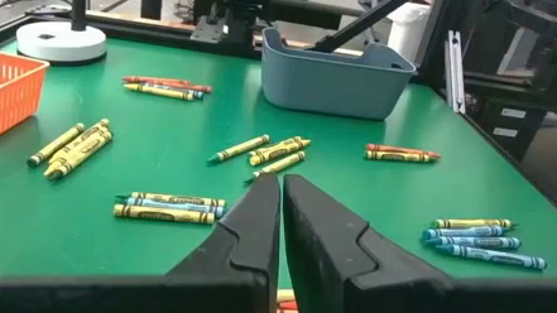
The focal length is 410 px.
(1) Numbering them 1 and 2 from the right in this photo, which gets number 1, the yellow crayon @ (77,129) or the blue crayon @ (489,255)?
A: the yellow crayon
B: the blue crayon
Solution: B
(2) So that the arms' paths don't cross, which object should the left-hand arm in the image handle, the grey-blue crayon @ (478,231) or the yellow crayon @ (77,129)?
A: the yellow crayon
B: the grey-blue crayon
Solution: A
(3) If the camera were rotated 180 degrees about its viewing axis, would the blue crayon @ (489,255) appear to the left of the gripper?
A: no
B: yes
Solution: B
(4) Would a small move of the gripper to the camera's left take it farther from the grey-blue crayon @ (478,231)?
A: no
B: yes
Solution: B
